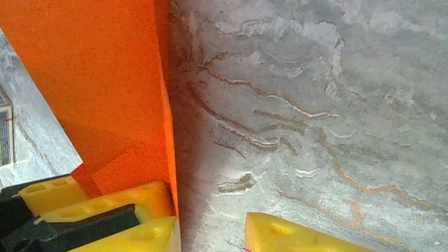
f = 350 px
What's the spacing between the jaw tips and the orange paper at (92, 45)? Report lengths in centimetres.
11.1
